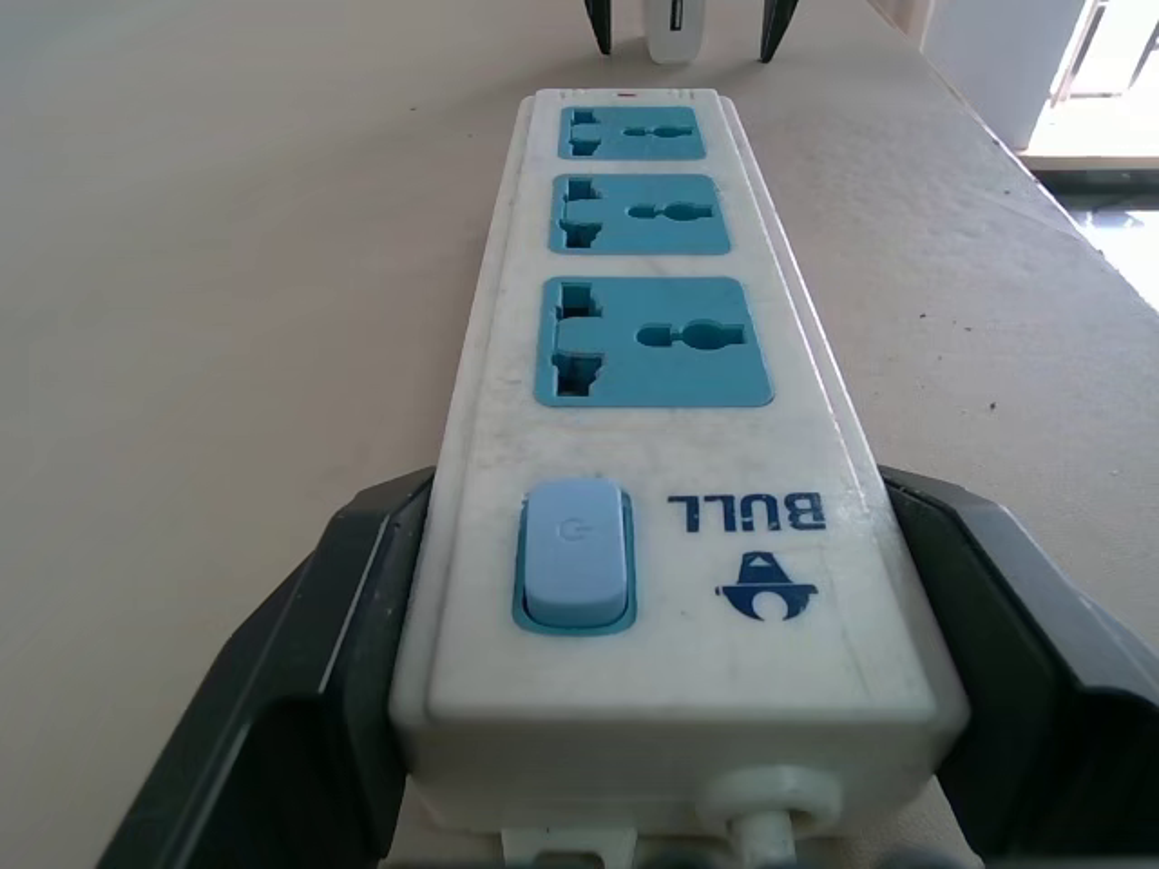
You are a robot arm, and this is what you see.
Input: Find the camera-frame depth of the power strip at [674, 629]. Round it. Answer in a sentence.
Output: Along the camera's viewing axis, the power strip at [674, 629] is 7 centimetres out.
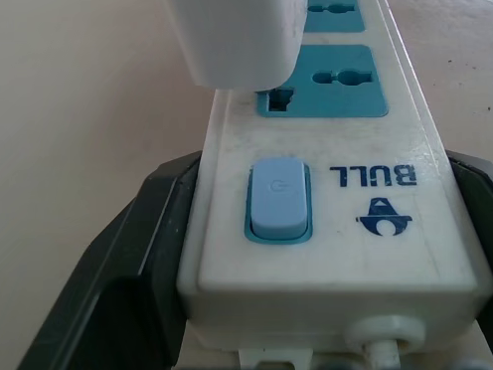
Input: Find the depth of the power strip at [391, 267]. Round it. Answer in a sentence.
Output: Along the camera's viewing axis, the power strip at [391, 267] is 7 centimetres out.
